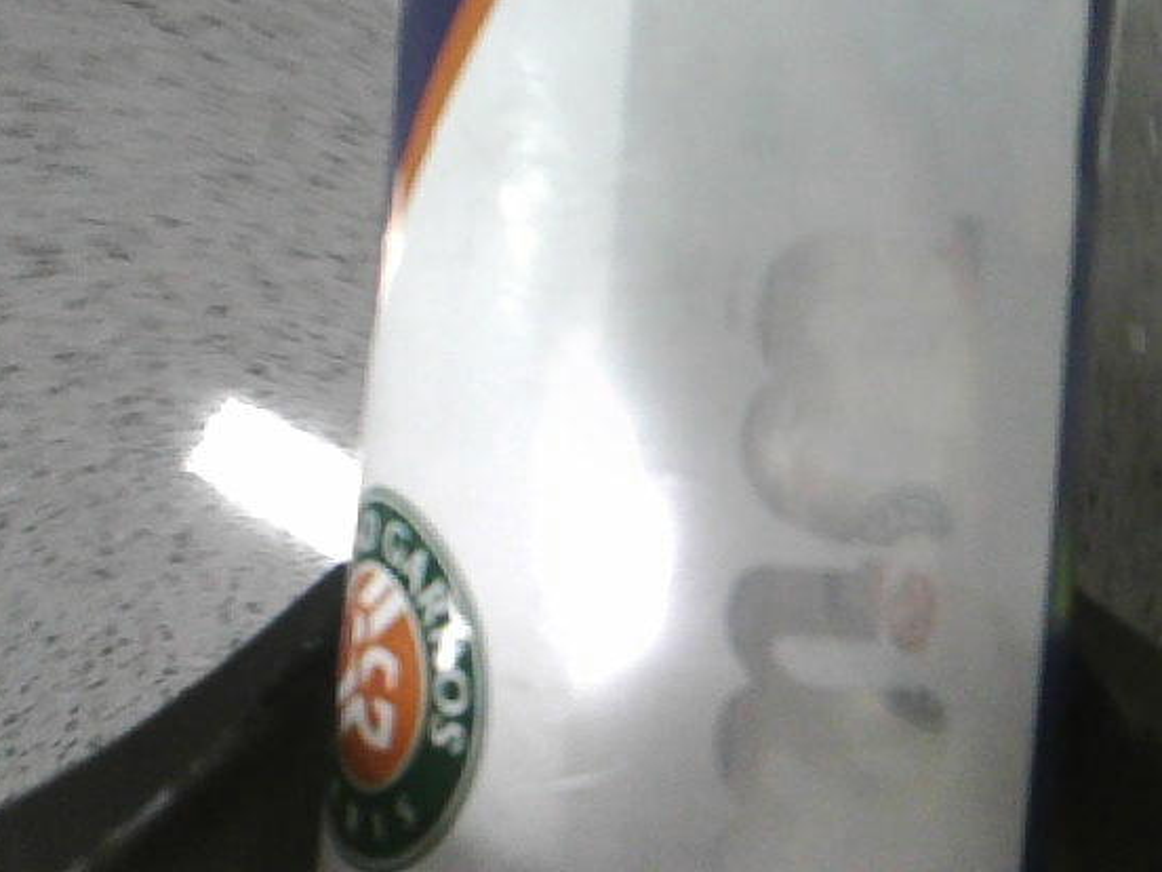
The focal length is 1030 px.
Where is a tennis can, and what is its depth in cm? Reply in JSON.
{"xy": [725, 327], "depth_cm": 7.7}
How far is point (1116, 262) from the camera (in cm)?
21.3
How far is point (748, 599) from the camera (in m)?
0.08
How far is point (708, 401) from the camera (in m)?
0.08
